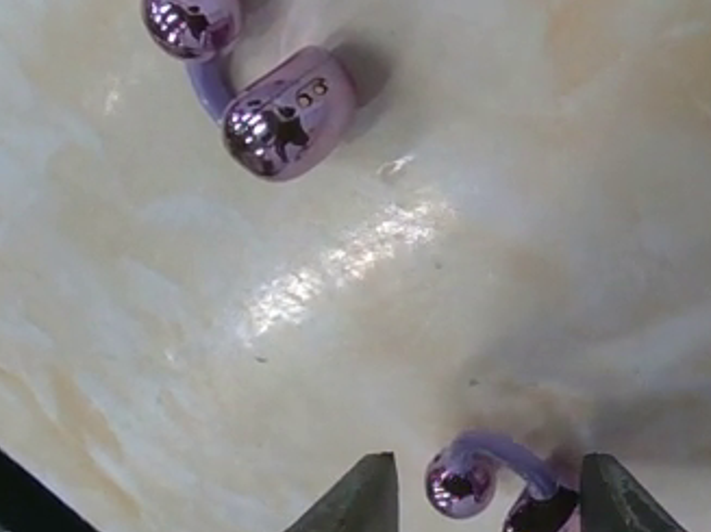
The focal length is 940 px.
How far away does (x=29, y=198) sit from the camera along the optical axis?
17.9 centimetres

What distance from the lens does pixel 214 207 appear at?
0.158 meters

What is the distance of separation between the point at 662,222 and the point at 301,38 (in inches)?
2.10

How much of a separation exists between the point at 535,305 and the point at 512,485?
0.043m

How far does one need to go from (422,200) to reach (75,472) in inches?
5.66

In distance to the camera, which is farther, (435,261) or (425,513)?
(425,513)

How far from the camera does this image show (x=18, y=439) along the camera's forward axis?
0.243 meters

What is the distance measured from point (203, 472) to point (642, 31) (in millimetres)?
145

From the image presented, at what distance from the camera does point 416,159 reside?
0.132m

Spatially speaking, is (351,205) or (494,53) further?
(351,205)

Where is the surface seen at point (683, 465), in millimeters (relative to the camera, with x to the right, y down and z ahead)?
(53, 32, 143)

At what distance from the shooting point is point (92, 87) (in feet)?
0.507

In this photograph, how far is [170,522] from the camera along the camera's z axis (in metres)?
0.235

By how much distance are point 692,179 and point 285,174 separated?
0.052 meters

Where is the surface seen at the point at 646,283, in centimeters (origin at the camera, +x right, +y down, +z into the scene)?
(4.0, 0.2, 12.6)

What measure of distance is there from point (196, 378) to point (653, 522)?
10.9 centimetres

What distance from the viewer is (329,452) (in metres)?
0.186

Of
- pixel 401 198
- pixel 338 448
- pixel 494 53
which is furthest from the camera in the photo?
pixel 338 448

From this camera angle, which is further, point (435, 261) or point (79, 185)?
point (79, 185)

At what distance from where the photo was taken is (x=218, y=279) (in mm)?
169

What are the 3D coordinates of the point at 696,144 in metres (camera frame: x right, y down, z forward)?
(0.041, -0.015, 0.110)

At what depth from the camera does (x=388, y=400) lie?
16.7cm

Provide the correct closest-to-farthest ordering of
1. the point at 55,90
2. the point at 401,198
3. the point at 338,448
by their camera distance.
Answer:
the point at 401,198
the point at 55,90
the point at 338,448
